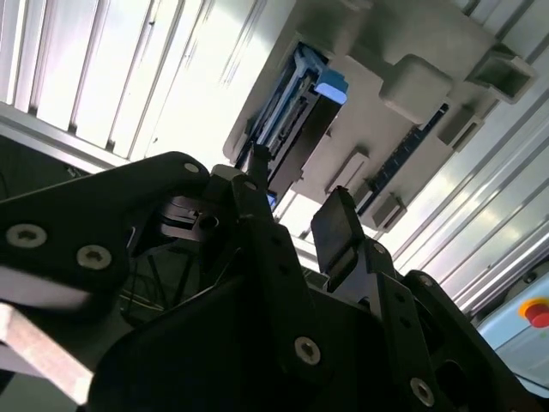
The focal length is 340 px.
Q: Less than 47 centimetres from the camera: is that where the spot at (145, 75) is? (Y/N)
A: Y
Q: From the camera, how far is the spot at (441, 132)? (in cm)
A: 33.7 centimetres
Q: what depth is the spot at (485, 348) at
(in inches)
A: 3.7 inches
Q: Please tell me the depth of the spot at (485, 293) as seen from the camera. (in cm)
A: 46.2 centimetres
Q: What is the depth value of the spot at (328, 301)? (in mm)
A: 88 millimetres
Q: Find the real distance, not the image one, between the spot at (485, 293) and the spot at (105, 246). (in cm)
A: 52.3 centimetres
